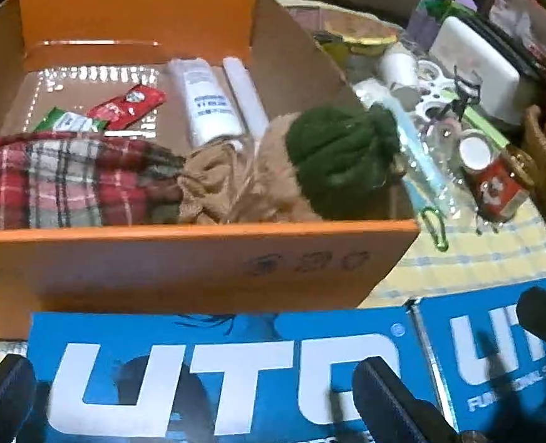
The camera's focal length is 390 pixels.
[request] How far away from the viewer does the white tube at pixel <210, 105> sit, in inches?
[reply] I'd say 11.4 inches.
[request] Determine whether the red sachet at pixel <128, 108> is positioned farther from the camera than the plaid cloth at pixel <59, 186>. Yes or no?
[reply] Yes.
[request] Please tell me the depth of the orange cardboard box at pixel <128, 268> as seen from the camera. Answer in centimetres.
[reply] Estimated at 12.6 centimetres.
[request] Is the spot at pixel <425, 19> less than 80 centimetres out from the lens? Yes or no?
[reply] Yes.
